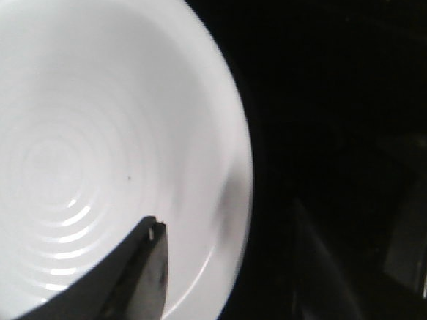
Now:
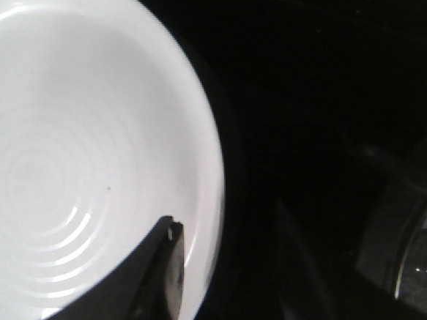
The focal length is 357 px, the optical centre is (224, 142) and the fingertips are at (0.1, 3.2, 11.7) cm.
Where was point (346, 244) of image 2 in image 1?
[373, 238]
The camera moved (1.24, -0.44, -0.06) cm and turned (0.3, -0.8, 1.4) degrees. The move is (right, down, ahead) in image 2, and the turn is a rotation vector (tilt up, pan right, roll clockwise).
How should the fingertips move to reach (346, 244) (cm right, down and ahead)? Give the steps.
Match in image 1: (373, 238)
Lens distortion: small
Without the rotation = (373, 238) rotated by (-0.3, 0.8, -1.4) degrees = (381, 237)
Parallax in x = 381 - 346 = 35 px
Pixels from centre = 381 - 224 = 157 px
Depth = (focal length * move right - pixels from centre * move ahead) / parallax = (357 * 1.24 - 157 * (-0.06)) / 35 = (442.68 - (-9.42)) / 35 = 452.1 / 35 = 12.9 cm
Right of the camera = (x - centre x) * depth / focal length = (346 - 224) * 12.9 / 357 = 4.4 cm
Down from the camera = (y - centre y) * depth / focal length = (244 - 142) * 12.9 / 357 = 3.7 cm
From the fingertips = (right, down, depth) - fingertips = (4.4, 3.7, 12.9) - (0.1, 3.2, 11.7) = (4.3, 0.5, 1.2) cm
If I closed now, would that point be between the fingertips? maybe
